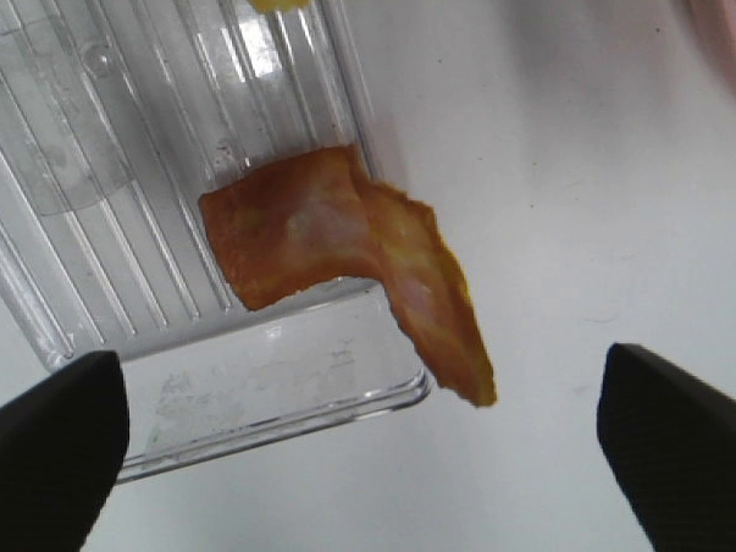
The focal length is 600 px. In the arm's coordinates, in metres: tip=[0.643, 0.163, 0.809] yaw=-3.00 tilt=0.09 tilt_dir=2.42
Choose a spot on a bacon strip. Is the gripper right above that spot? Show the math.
Bacon strip: pixel (304, 222)
Spot straight below the gripper: (346, 237)
Gap right in the image ≈ -0.013 m
Gap up in the image ≈ 0.005 m
Image right, in the arm's axes = (cos(yaw), sin(yaw)) = (cos(-3.00), sin(-3.00)) = (-0.990, -0.141)
Image up, in the arm's axes = (-sin(yaw), cos(yaw)) = (0.141, -0.990)
Move = gap right × image right + gap up × image up = -0.013 × (-0.990, -0.141) + 0.005 × (0.141, -0.990) = (0.014, -0.003) m
Goal = tip + move = (0.643, 0.163) + (0.014, -0.003) = (0.657, 0.160) m
Distance to move = √(0.014² + (-0.003)²) = 0.014 m
Lined up (within 0.02 m)? 0.014 < 0.02, so yes
